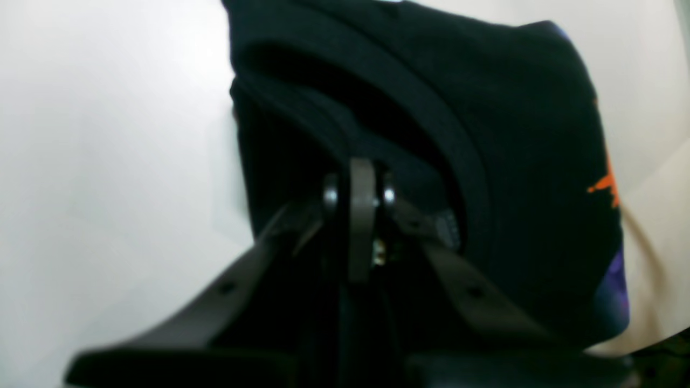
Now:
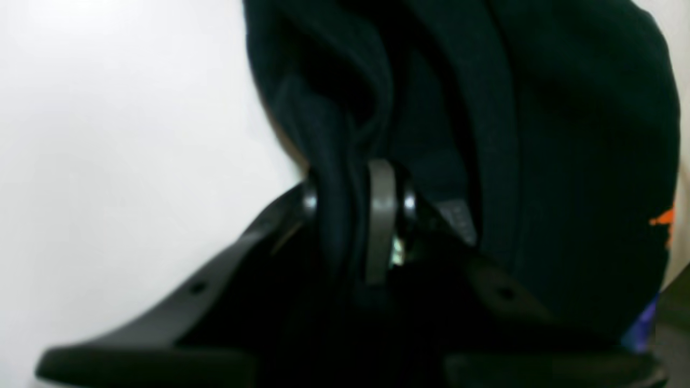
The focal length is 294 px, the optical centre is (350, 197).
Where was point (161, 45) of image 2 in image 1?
out of view
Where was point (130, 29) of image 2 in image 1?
out of view
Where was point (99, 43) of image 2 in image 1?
out of view
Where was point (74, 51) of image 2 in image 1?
out of view
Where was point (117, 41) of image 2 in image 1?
out of view
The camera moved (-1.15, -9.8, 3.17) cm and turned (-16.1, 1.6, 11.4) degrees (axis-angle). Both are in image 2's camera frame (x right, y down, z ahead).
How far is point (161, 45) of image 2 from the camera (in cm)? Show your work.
Match in image 1: out of view, so can't triangulate
Depth by eye ≈ 9.4 cm
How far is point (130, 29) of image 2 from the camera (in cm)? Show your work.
Match in image 1: out of view, so can't triangulate
Depth by eye ≈ 9.0 cm
